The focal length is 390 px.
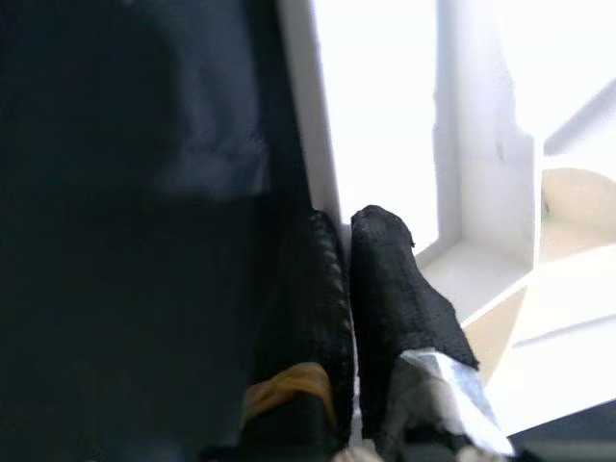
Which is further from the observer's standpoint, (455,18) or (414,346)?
(455,18)

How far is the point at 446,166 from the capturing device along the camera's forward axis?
0.139m

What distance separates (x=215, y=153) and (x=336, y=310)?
62mm

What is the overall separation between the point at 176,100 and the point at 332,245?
0.189 ft

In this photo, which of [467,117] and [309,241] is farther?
[467,117]

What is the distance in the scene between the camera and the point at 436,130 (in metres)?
0.135

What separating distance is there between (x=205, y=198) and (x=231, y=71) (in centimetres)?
3.4

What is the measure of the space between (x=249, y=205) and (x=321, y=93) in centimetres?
3.9

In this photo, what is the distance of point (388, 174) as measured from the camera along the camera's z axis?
0.429ft

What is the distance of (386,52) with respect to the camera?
0.397 feet

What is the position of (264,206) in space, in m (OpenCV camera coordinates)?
(-0.013, -0.006, 0.111)

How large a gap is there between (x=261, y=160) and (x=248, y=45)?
0.030m

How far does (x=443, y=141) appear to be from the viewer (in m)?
0.136

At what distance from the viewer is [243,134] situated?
0.349ft

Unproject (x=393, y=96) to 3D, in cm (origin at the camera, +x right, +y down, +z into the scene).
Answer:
(2.7, -4.2, 12.6)

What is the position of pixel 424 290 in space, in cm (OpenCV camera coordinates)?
(1.9, 1.1, 6.5)

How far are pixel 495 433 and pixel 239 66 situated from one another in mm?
98

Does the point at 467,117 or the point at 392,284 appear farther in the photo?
the point at 467,117

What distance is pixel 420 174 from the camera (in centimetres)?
13.6

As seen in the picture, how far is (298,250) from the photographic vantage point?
0.071 meters

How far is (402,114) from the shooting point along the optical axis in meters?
0.129
